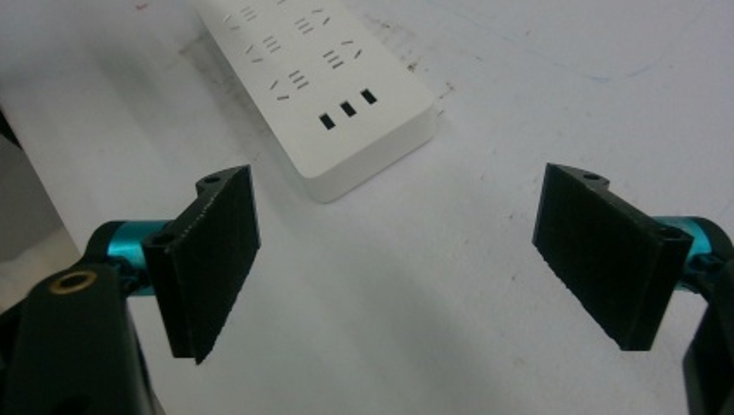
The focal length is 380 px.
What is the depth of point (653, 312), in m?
0.07
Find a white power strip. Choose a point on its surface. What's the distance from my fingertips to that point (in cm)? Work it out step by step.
Where the fingertips would meet: pixel (396, 229), depth ≈ 11.2 cm
White power strip: pixel (345, 104), depth ≈ 21.5 cm
Forward = object depth - fingertip depth = 21.5 - 11.2 = 10.3 cm
Right of the fingertips ≈ -2.1 cm
Down from the fingertips ≈ -6.5 cm
Distance = √(forward² + right² + down²) = √(10.3² + (-2.1)² + (-6.5)²) = 12.4 cm
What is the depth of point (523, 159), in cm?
21.3
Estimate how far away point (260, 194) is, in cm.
23.3
